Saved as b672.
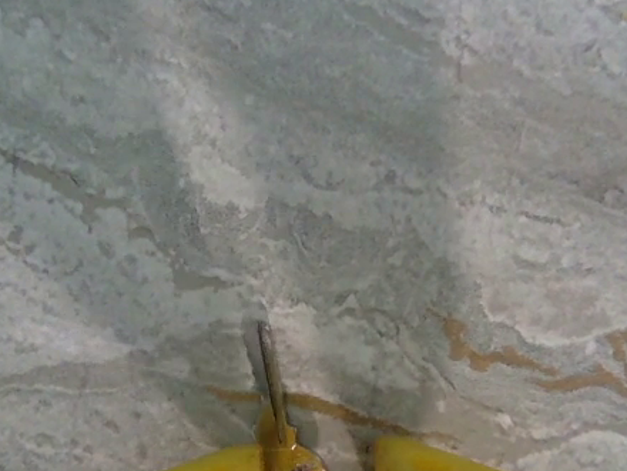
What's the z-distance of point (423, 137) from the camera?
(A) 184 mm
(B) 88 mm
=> (B)
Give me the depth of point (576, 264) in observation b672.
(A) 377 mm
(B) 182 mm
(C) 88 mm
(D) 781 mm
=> (C)
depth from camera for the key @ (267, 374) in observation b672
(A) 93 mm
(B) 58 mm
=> (A)
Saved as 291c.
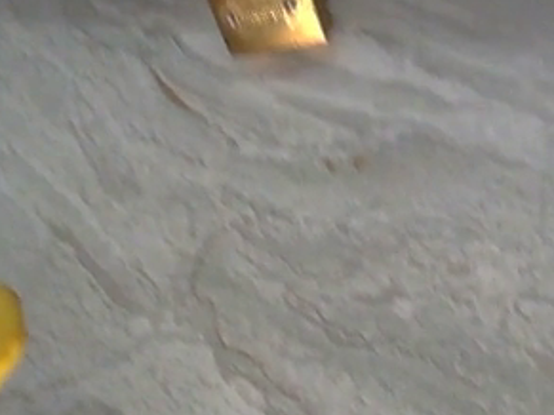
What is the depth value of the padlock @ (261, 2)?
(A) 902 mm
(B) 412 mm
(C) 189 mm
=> (C)
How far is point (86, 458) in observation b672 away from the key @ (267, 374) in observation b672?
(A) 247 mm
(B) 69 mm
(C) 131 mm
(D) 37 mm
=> (D)
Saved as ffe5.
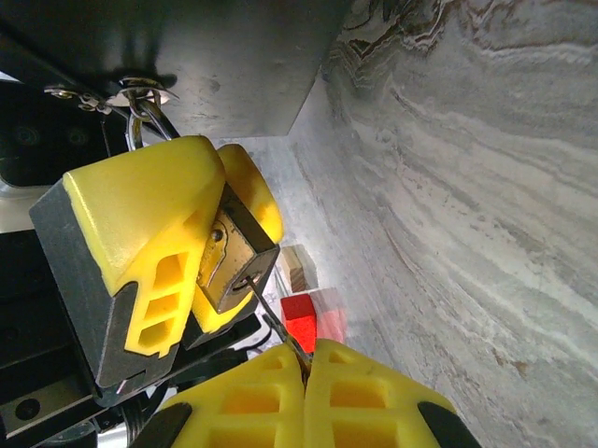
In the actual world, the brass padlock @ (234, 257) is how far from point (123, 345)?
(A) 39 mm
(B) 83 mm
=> (A)
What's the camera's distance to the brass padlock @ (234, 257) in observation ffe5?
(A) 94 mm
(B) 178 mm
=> (A)
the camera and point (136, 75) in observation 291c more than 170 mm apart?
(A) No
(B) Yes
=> (B)
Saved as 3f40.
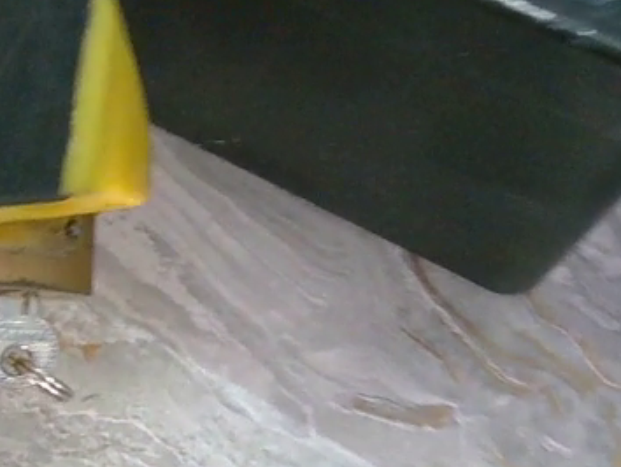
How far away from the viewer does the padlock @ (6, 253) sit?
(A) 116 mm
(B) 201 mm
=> (A)
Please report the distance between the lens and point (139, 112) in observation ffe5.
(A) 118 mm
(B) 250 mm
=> (A)
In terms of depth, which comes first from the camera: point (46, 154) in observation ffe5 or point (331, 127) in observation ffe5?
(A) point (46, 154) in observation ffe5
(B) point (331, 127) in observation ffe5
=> (A)
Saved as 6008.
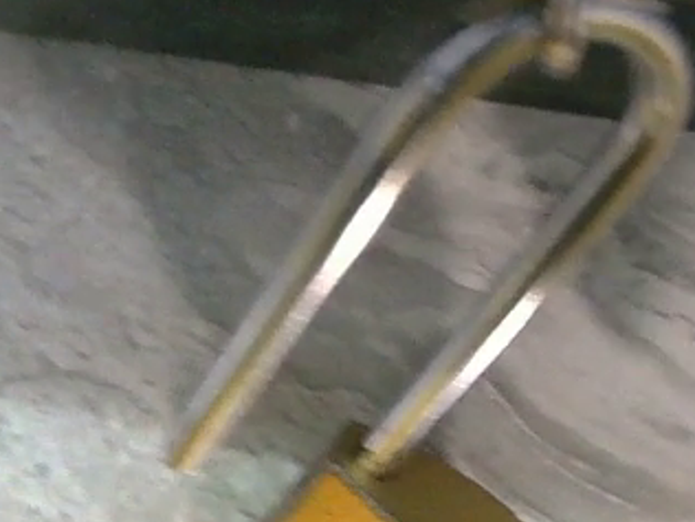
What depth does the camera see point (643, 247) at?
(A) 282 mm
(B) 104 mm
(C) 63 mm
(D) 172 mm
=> (B)
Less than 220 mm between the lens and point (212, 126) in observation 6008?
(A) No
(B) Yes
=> (B)
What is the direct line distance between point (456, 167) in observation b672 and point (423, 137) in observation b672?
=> 7 mm
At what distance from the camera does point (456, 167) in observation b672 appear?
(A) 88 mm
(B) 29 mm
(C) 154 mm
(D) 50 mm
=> (A)
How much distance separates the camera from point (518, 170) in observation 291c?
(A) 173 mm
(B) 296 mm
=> (A)
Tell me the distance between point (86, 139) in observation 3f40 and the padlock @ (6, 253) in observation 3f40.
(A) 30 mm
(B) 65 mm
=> (A)
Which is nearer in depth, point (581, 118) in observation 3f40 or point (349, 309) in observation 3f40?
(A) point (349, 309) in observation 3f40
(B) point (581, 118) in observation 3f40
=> (B)
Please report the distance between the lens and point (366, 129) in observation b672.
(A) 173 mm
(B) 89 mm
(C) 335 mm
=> (B)
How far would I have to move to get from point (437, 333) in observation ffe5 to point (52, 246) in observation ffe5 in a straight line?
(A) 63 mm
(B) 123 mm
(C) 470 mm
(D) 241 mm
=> (B)
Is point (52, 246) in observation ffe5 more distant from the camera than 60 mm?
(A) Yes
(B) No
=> (A)
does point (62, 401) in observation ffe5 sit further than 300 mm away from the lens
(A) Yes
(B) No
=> (B)
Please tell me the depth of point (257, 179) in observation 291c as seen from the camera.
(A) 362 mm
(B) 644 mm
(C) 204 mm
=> (C)
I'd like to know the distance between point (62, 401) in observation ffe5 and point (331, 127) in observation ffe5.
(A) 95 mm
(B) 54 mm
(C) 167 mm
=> (C)
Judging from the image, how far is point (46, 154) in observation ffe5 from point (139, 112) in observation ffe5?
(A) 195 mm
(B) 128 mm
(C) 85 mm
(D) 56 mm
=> (D)
